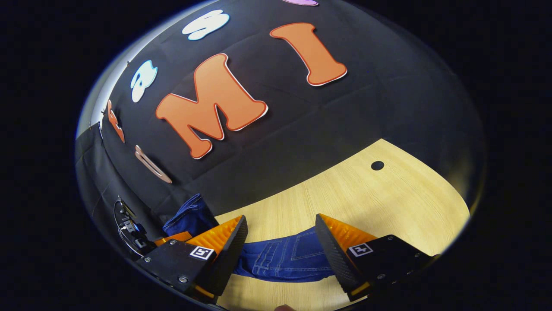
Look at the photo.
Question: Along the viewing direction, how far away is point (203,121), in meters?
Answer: 0.403

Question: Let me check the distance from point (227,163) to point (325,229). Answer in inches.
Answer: 18.4

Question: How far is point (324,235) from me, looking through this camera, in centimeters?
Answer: 10.3

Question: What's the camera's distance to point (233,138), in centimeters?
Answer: 45.3

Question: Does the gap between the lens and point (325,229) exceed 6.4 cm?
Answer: Yes.

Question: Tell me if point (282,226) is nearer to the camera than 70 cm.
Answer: Yes.

